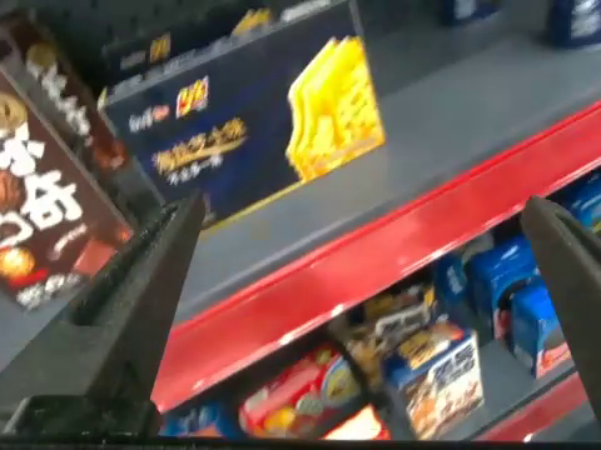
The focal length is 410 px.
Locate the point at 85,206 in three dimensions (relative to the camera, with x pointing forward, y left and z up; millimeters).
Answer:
(254, 128, 11)

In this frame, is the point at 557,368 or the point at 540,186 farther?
the point at 557,368

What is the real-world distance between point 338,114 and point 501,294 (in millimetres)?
425

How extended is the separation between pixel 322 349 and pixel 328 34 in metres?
0.46

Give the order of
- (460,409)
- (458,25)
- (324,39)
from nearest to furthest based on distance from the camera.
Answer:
(324,39) → (458,25) → (460,409)

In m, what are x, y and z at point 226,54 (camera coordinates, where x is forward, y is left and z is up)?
(0.228, 0.040, 0.094)

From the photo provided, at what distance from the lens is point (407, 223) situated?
0.25 metres

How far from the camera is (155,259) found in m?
0.10

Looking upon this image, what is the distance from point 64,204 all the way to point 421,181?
0.21 m

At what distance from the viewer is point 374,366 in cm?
53.6

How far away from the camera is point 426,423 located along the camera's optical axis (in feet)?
1.78

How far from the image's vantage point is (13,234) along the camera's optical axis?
0.25 meters

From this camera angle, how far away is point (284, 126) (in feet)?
0.86

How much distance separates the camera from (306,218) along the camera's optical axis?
0.864ft

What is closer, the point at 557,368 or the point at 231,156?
the point at 231,156

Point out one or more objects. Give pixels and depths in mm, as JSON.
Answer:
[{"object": "dark blue cracker box", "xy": [243, 113], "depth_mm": 247}]

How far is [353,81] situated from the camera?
0.26 m

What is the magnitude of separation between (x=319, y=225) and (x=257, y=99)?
84mm
